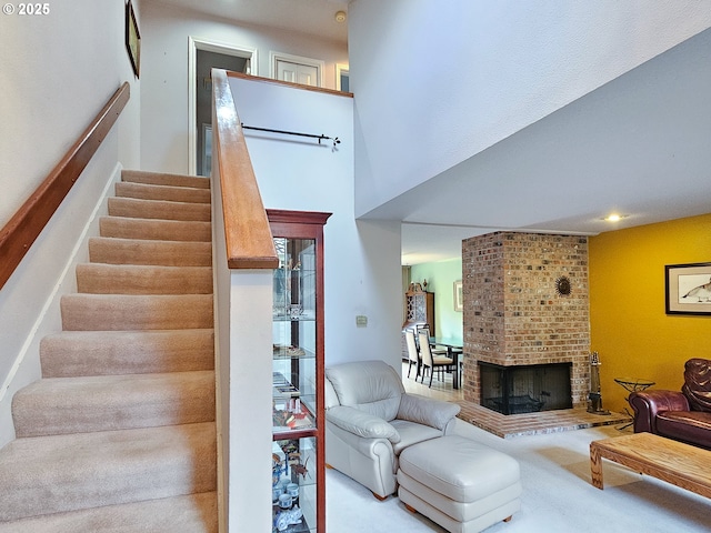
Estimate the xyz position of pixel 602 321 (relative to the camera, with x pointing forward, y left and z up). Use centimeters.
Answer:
(507, -307, -68)

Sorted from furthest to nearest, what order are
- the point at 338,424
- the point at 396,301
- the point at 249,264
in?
the point at 396,301, the point at 338,424, the point at 249,264

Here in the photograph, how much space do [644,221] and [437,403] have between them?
121 inches

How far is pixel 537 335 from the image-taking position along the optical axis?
4.95 m

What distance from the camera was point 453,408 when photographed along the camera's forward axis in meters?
3.35

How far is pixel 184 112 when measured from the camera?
4.79 meters

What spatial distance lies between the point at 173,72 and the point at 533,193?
422cm

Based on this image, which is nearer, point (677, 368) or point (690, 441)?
point (690, 441)

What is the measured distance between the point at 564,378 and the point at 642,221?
2066 millimetres

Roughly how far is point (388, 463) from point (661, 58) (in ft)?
8.97

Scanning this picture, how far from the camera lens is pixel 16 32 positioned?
4.73 ft

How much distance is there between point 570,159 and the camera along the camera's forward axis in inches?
87.3

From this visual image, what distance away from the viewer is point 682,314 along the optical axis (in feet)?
13.6

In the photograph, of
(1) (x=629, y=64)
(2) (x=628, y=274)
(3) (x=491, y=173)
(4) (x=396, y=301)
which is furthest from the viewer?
(2) (x=628, y=274)

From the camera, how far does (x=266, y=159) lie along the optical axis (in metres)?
3.63

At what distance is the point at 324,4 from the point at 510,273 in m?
3.90

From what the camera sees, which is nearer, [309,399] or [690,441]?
[309,399]

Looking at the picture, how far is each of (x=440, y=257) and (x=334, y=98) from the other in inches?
191

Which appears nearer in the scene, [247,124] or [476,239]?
[247,124]

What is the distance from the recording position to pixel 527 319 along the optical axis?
490 cm

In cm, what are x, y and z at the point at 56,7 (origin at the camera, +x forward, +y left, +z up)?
(179, 132, 114)

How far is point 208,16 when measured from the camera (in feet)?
16.1

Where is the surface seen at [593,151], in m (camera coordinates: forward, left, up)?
(2.10, -1.23, 0.59)
